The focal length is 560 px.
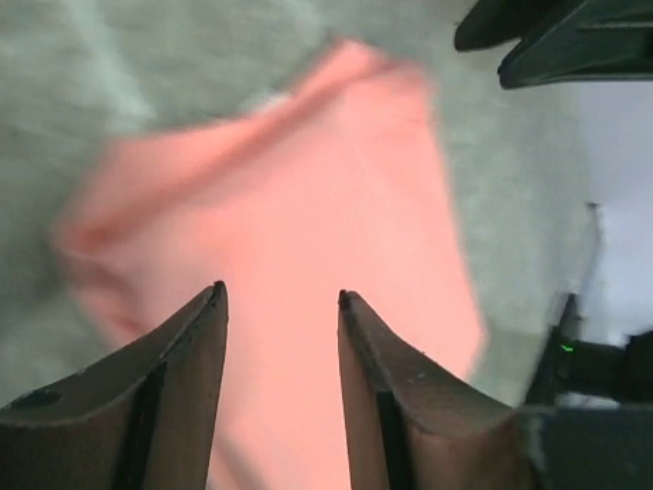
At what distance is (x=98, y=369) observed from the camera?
88 mm

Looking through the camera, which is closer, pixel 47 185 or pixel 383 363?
pixel 383 363

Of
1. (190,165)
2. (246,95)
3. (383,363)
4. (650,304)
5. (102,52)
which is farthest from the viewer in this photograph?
(650,304)

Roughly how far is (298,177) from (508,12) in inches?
4.72

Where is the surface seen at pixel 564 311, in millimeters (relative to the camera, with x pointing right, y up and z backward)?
(293, -82, -694)

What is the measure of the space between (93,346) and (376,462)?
143 millimetres

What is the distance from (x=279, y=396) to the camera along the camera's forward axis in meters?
0.243

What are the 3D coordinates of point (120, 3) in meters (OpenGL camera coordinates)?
(-0.072, 0.085, -0.189)

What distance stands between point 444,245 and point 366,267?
90mm

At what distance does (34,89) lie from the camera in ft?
0.546

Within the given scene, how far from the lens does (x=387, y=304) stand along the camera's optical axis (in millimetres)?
315

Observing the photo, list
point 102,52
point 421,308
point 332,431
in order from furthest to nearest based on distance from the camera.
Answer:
point 421,308 > point 332,431 > point 102,52

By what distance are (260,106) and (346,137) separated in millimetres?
58

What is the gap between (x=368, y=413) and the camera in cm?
8.4

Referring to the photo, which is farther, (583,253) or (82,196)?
(583,253)

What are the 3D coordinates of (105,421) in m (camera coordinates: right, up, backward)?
(-0.025, -0.020, -0.062)

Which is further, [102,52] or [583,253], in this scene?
[583,253]

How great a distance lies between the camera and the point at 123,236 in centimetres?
19.3

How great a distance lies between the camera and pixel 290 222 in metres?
0.252

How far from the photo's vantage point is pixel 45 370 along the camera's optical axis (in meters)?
0.174

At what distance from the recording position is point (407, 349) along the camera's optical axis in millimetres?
102

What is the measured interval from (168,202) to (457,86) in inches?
11.20

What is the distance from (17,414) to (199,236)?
0.509 feet
